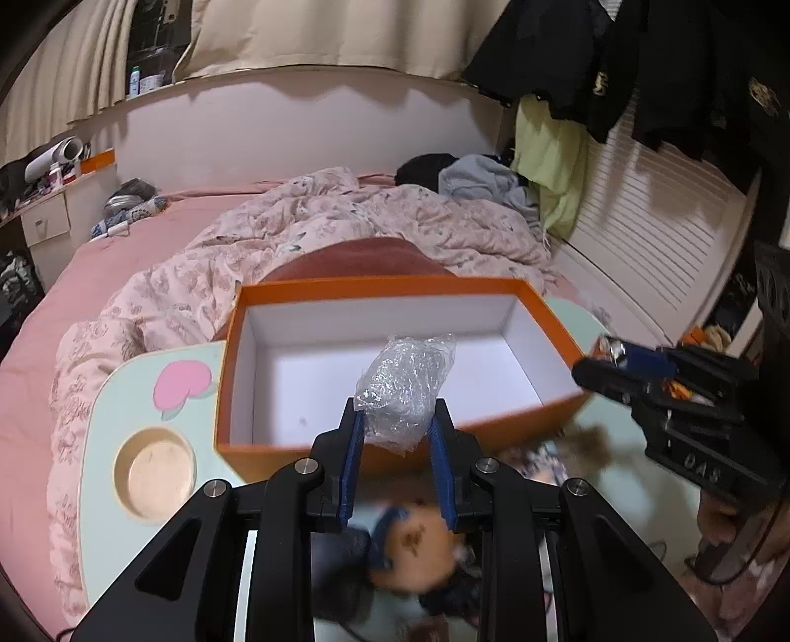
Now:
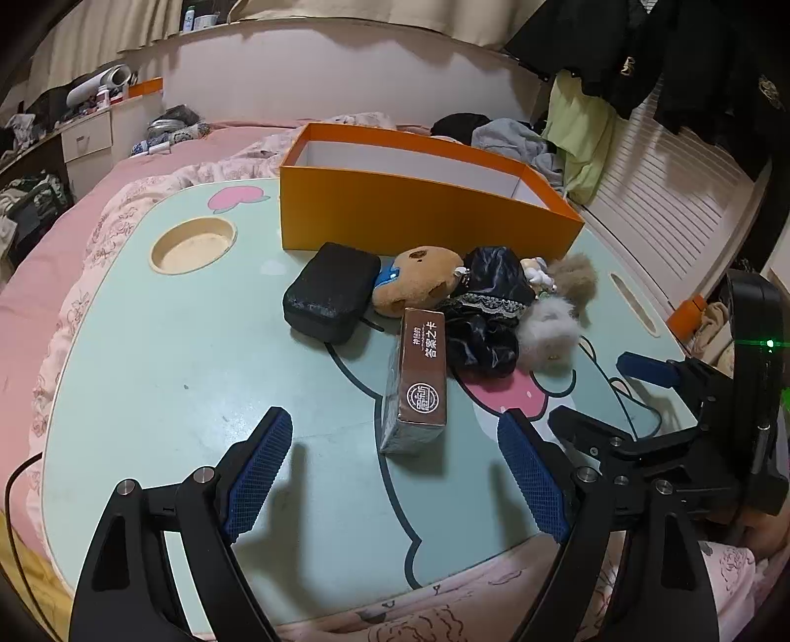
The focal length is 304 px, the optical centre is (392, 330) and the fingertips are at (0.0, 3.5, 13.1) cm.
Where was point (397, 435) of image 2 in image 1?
out of view
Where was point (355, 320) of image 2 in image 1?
[355, 596]
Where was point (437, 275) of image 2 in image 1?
[440, 572]
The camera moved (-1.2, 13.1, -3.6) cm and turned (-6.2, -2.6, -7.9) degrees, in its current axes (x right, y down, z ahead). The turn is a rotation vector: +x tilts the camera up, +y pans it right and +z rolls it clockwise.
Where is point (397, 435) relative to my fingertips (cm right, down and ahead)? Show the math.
Same point in image 1: out of view, so can't triangulate
Estimated depth ≈ 11.3 cm
Right of the camera = (x - centre x) × depth / focal length = (397 - 392) × 11.3 / 304 = 0.2 cm
Down from the camera = (y - centre y) × depth / focal length = (435 - 330) × 11.3 / 304 = 3.9 cm
From the fingertips = (right, down, depth) - fingertips = (0.2, 3.9, 11.3) - (0.0, 3.5, 13.1) = (0.2, 0.4, -1.8) cm
Between the fingers? yes
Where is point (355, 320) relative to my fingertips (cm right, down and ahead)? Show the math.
Same point in image 1: (355, 596)
Lens distortion: too large to triangulate
Estimated depth ≈ 15.7 cm
Right of the camera = (x - centre x) × depth / focal length = (355 - 392) × 15.7 / 304 = -1.9 cm
Down from the camera = (y - centre y) × depth / focal length = (320 - 330) × 15.7 / 304 = -0.5 cm
From the fingertips = (right, down, depth) - fingertips = (-1.9, -0.5, 15.7) - (0.0, 3.5, 13.1) = (-1.9, -4.0, 2.6) cm
Between the fingers? no
